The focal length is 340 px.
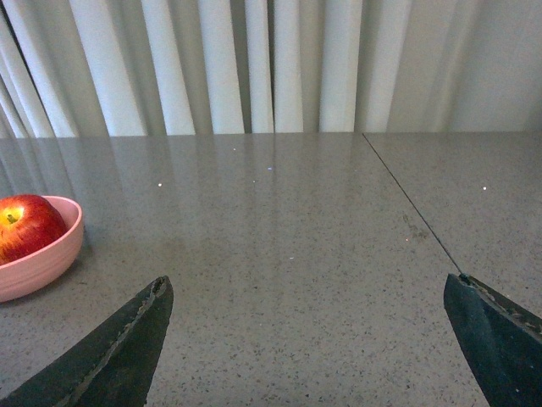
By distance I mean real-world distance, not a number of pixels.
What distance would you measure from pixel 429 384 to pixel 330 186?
31.3cm

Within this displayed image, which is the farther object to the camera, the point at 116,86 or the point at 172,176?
the point at 116,86

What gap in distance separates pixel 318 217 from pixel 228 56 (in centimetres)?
41.2

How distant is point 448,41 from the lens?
2.189ft

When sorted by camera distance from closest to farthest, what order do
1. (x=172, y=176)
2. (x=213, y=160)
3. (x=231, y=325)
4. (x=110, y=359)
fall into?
(x=110, y=359), (x=231, y=325), (x=172, y=176), (x=213, y=160)

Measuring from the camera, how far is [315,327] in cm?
28.3

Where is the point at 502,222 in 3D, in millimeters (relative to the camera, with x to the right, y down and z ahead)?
(289, 19, 418)

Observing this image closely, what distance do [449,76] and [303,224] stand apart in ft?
1.72

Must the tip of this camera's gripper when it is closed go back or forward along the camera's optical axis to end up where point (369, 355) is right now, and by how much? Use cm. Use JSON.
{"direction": "forward", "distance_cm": 15.9}

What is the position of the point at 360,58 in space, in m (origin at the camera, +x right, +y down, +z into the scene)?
(0.184, -0.308, 0.692)

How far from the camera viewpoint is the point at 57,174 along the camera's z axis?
1.869 feet

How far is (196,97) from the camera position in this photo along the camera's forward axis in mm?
725

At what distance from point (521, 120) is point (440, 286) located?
2.054 ft

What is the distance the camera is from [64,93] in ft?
2.33

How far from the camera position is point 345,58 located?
2.165ft

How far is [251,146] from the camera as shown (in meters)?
0.66

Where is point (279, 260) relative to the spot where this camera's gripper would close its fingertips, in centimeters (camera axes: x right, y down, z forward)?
(0.0, 3.4, 25.9)

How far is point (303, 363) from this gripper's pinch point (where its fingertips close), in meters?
0.18

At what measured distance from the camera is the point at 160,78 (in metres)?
0.68

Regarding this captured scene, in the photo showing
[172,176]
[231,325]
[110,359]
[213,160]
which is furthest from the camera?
[213,160]

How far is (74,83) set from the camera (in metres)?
0.71

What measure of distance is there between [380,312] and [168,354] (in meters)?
0.18

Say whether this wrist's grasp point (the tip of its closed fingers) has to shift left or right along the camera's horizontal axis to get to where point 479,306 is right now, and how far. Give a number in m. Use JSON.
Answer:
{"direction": "right", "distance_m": 0.045}

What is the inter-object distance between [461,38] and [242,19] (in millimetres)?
433

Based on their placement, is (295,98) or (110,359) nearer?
(110,359)

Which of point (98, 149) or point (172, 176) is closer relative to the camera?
point (172, 176)

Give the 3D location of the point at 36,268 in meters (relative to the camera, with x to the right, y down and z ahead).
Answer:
(-0.201, 0.052, 0.286)
